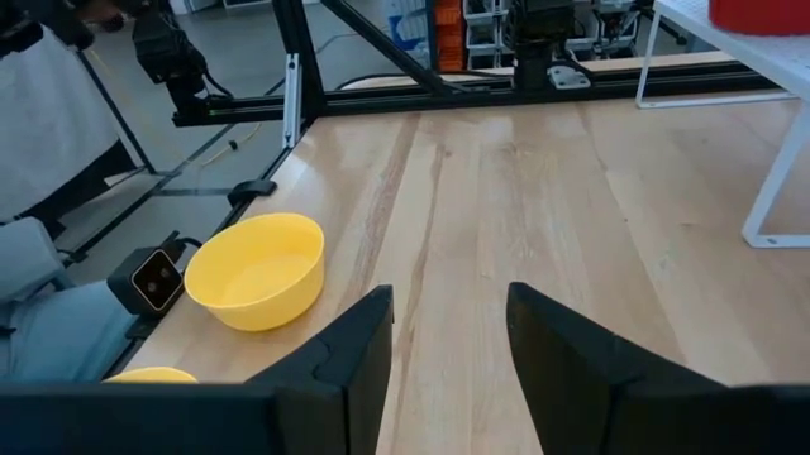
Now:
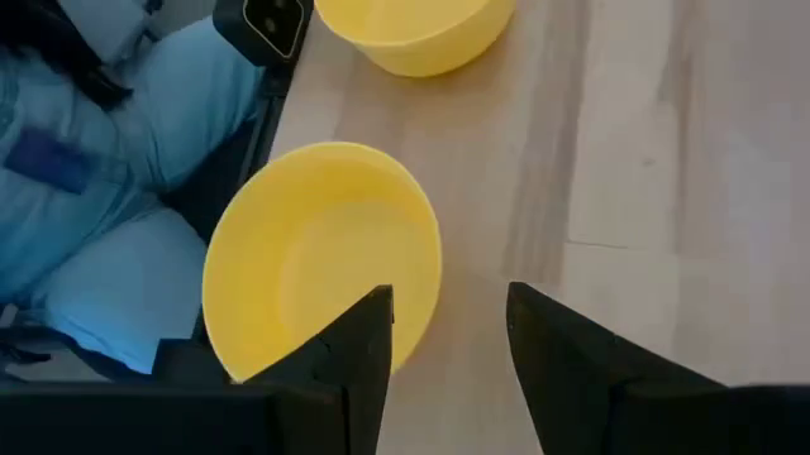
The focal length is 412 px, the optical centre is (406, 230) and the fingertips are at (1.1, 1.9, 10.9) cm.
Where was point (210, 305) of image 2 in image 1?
out of view
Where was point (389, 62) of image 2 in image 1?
[231, 319]
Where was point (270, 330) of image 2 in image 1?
out of view
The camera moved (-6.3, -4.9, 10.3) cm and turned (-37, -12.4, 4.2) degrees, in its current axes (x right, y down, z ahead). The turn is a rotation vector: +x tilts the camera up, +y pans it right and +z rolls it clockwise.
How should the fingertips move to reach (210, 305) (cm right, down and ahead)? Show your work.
Same point in image 1: out of view, so can't triangulate
Depth ≈ 19.4 cm
Right of the camera = (x − centre x) × depth / focal length = (210 − 406) × 19.4 / 412 = -9.2 cm
Down from the camera = (y − centre y) × depth / focal length = (305 − 230) × 19.4 / 412 = 3.5 cm
Offset = (right, down, depth) − fingertips = (-9.2, 3.5, 19.4) − (1.1, 1.9, 10.9) = (-10.3, 1.6, 8.5) cm
If I closed now, would that point be between the fingertips? no
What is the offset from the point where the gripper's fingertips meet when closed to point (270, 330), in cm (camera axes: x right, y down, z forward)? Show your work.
Same point in image 1: out of view, so can't triangulate
Depth ≈ 21.6 cm
Right of the camera = (x − centre x) × depth / focal length = (270 − 406) × 21.6 / 412 = -7.1 cm
Down from the camera = (y − centre y) × depth / focal length = (330 − 230) × 21.6 / 412 = 5.2 cm
Offset = (right, down, depth) − fingertips = (-7.1, 5.2, 21.6) − (1.1, 1.9, 10.9) = (-8.2, 3.3, 10.7) cm
If I closed now, would that point be between the fingertips? no
